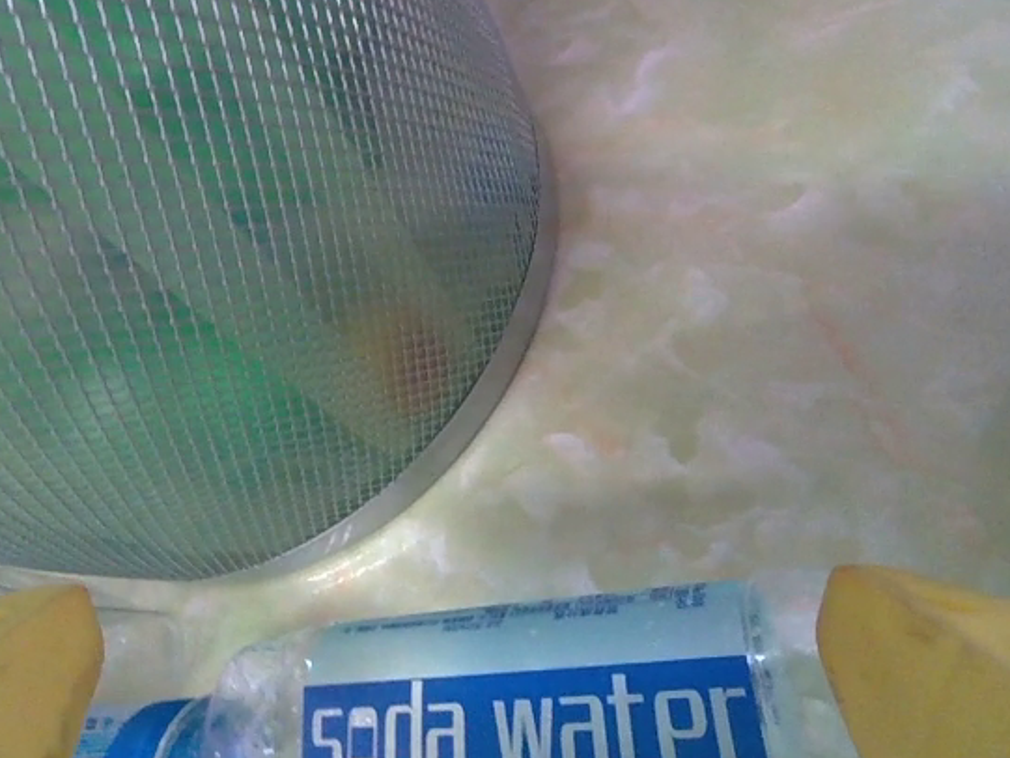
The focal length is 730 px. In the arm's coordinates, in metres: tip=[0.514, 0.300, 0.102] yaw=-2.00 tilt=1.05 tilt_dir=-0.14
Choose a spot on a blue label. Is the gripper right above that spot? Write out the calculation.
Blue label: pixel (682, 714)
Where the gripper would land: (563, 649)
Error right in the picture: about 0.017 m
Error up in the picture: about -0.011 m
Picture right, in the arm's axes = (cos(yaw), sin(yaw)) = (cos(-2.00), sin(-2.00)) = (-0.416, -0.909)
Picture up, in the arm's axes = (-sin(yaw), cos(yaw)) = (0.909, -0.416)
Move = error right * picture right + error up * picture up = 0.017 * (-0.416, -0.909) + (-0.011) * (0.909, -0.416) = (-0.017, -0.011) m
New position = tip + move = (0.514, 0.300) + (-0.017, -0.011) = (0.497, 0.289) m
Length of the move = sqrt((-0.017)^2 + (-0.011)^2) = 0.02025 m
Lined up (within 0.02 m)? 0.02025 >= 0.02, so no
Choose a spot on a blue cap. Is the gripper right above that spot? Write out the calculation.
Blue cap: pixel (146, 742)
Where the gripper would land: (563, 649)
Error right in the picture: about -0.087 m
Error up in the picture: about -0.012 m
Picture right, in the arm's axes = (cos(yaw), sin(yaw)) = (cos(-2.00), sin(-2.00)) = (-0.416, -0.909)
Picture up, in the arm's axes = (-sin(yaw), cos(yaw)) = (0.909, -0.416)
Move = error right * picture right + error up * picture up = -0.087 * (-0.416, -0.909) + (-0.012) * (0.909, -0.416) = (0.025, 0.084) m
New position = tip + move = (0.514, 0.300) + (0.025, 0.084) = (0.539, 0.384) m
Length of the move = sqrt(0.025^2 + 0.084^2) = 0.088 m
Lined up (within 0.02 m)? 0.088 >= 0.02, so no
